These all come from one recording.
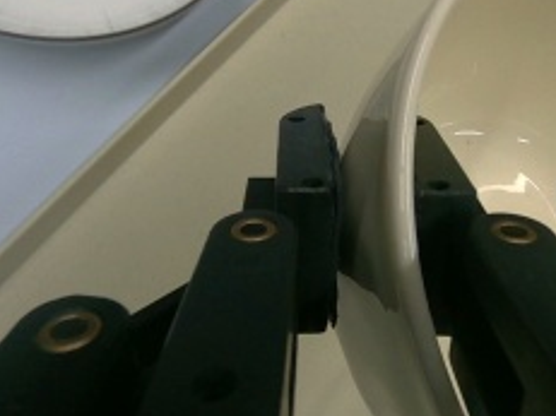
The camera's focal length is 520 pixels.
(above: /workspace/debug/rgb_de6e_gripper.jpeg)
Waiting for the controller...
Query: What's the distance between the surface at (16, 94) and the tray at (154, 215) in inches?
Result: Approx. 3.3 inches.
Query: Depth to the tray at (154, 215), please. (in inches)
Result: Approx. 9.3 inches.
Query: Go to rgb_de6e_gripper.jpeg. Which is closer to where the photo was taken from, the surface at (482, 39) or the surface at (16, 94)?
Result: The surface at (482, 39).
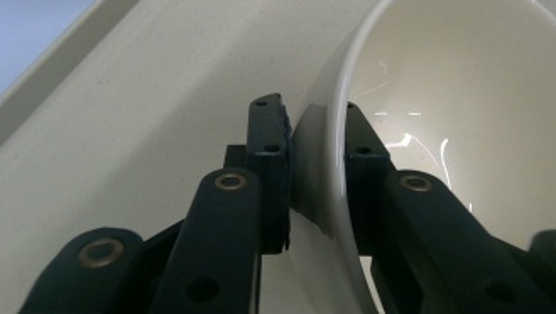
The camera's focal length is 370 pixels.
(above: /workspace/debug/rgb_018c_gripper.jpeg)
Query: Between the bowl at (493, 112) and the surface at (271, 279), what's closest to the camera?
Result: The bowl at (493, 112).
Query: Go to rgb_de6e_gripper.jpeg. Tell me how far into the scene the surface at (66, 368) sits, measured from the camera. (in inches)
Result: Approx. 2.2 inches.
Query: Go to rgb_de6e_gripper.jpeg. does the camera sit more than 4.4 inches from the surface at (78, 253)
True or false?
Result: True.
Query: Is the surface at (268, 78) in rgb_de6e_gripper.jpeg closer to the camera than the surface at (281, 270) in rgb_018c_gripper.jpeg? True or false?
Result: False.
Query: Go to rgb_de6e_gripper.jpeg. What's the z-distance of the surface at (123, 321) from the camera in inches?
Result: Approx. 2.5 inches.
